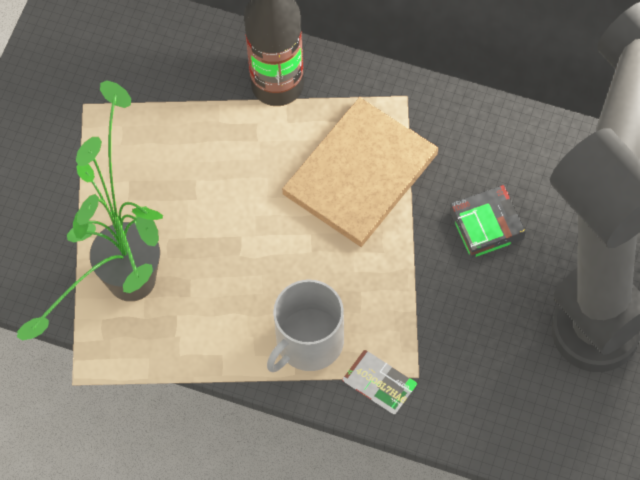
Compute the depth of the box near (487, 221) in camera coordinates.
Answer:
around 2.64 m
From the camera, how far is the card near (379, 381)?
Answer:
around 2.58 m
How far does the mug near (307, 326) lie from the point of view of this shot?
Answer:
around 2.61 m
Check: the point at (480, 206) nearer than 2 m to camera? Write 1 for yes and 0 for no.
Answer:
0
